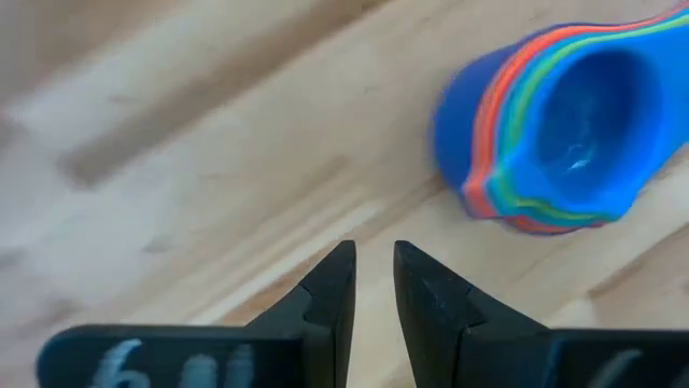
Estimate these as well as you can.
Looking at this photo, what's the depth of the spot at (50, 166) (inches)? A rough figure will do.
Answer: The depth at the spot at (50, 166) is 6in.
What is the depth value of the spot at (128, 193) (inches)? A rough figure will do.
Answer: Measured from the camera, the spot at (128, 193) is 6in away.
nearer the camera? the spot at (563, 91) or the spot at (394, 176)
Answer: For the spot at (563, 91) versus the spot at (394, 176), closer to the camera is the spot at (563, 91).
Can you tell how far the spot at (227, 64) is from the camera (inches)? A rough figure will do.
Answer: In camera coordinates, the spot at (227, 64) has a depth of 6in.
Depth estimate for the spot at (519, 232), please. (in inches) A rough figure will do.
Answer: The camera sees the spot at (519, 232) at a depth of 8in.
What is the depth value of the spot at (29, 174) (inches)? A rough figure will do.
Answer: The depth at the spot at (29, 174) is 6in.
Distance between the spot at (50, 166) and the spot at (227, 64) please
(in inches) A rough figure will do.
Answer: The Euclidean distance from the spot at (50, 166) to the spot at (227, 64) measures 4in.
